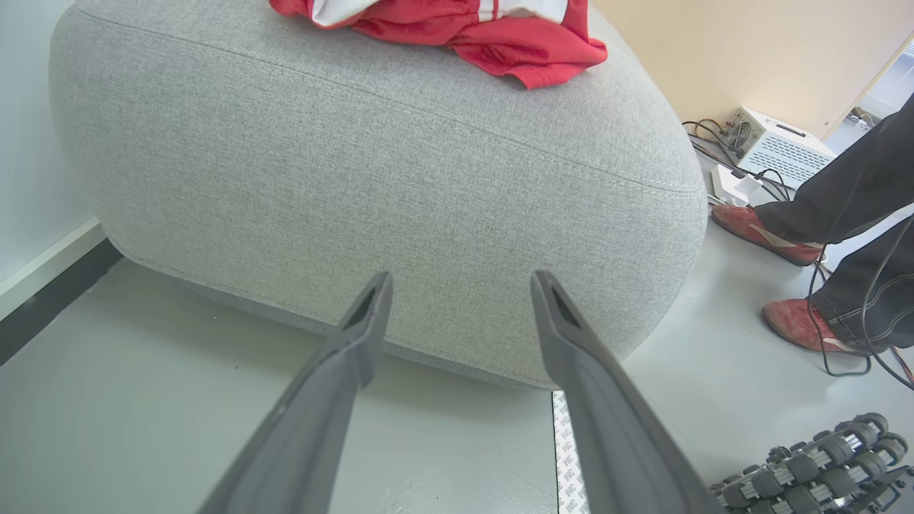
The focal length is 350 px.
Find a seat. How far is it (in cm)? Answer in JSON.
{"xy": [357, 158], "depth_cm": 22.9}
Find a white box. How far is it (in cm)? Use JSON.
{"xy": [778, 142], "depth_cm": 108.5}
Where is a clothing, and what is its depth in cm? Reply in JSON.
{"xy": [486, 28], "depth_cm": 22.7}
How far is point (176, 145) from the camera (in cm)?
23.1
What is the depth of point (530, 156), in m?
0.232
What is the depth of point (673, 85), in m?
1.195
